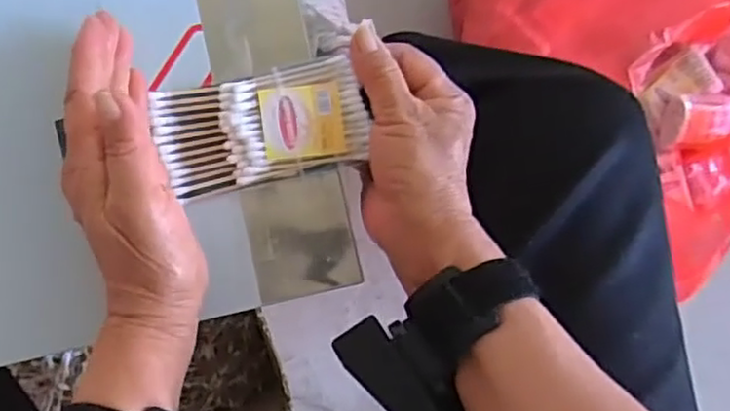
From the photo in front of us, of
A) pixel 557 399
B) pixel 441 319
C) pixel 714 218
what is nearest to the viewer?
pixel 557 399

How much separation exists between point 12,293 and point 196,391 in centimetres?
41.2

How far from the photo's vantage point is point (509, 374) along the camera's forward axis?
1.033 ft

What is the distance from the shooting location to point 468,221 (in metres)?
0.356

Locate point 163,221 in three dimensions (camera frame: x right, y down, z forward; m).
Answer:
(-0.089, 0.007, 0.291)

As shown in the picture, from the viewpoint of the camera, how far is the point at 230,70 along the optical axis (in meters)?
0.378

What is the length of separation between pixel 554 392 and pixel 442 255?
0.250ft

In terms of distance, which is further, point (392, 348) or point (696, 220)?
point (696, 220)

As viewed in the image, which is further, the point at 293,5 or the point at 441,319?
the point at 293,5

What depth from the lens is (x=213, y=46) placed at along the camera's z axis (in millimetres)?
377

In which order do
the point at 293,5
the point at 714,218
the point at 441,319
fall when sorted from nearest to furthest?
1. the point at 441,319
2. the point at 293,5
3. the point at 714,218

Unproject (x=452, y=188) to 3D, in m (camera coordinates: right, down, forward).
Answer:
(0.041, -0.009, 0.359)

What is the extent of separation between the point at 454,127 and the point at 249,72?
0.375 feet

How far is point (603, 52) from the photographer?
708 millimetres

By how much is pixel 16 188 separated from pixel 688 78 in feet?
2.148

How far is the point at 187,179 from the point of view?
0.366 m

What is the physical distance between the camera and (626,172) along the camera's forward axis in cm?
41.3

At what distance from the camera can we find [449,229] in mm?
348

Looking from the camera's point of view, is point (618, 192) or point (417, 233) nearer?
point (417, 233)

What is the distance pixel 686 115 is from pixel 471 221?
0.468 meters

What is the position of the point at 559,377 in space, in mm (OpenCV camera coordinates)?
(77, 71, 308)

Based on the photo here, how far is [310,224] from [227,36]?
0.116 metres

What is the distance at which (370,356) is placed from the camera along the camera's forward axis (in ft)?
1.175
